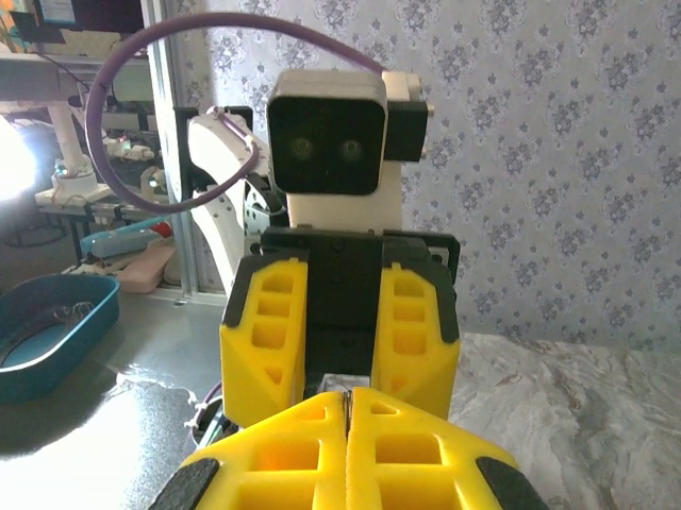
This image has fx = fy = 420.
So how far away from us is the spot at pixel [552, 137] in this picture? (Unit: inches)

About 24.6 inches.

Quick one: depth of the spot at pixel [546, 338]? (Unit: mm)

765 millimeters.

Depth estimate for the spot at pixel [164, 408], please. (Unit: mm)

It's about 530 millimeters away.

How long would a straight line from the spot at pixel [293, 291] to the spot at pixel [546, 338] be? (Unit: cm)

Looks like 74.6 centimeters.

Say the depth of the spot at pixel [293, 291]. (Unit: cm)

It's 14.8 centimeters away.

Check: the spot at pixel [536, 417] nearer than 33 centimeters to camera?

no

